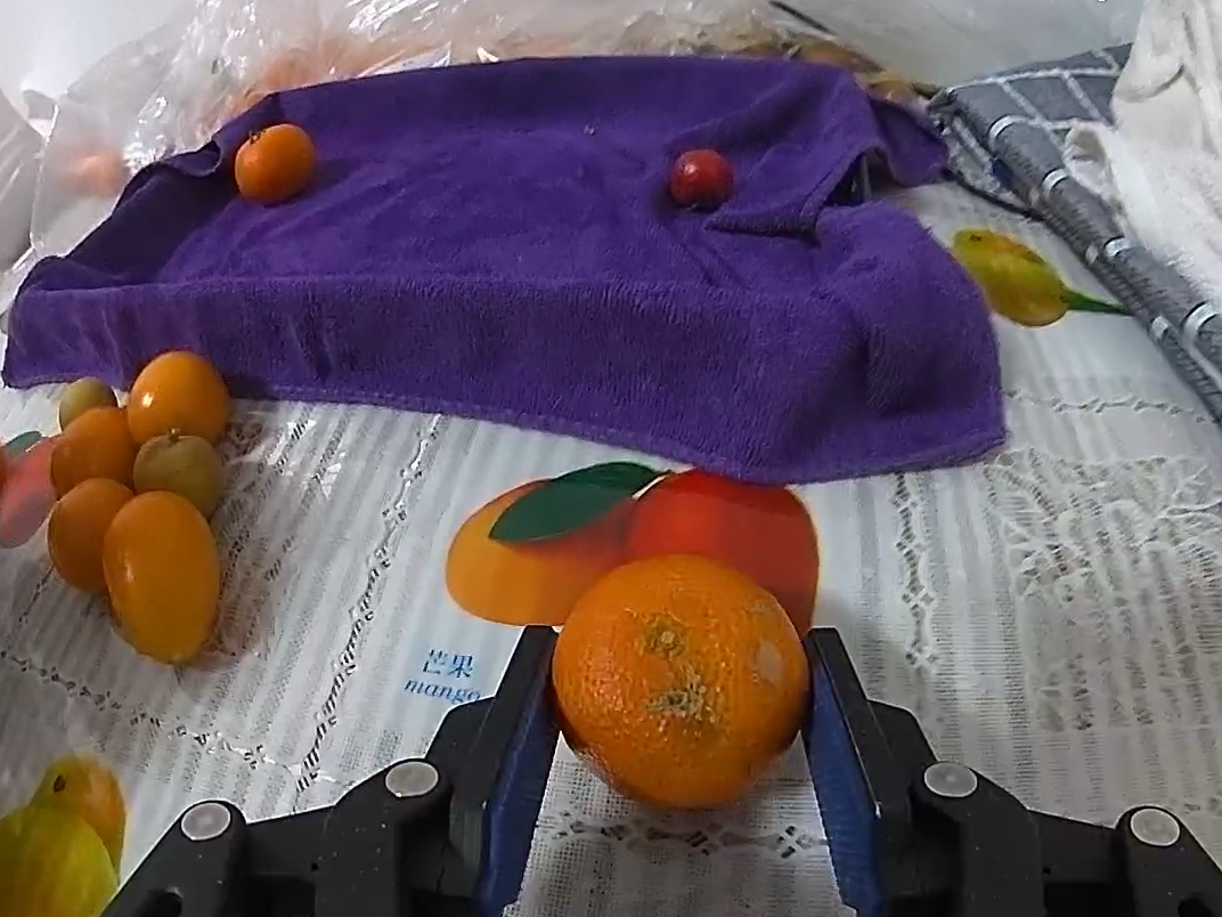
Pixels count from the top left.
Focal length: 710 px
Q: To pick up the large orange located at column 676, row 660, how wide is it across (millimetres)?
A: Somewhere near 38mm.
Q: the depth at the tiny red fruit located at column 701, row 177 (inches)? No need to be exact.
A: Estimated at 9in.
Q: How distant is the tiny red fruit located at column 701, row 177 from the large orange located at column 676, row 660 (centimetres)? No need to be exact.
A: Roughly 19cm.
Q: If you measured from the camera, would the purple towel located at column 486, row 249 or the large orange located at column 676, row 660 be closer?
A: The large orange is closest.
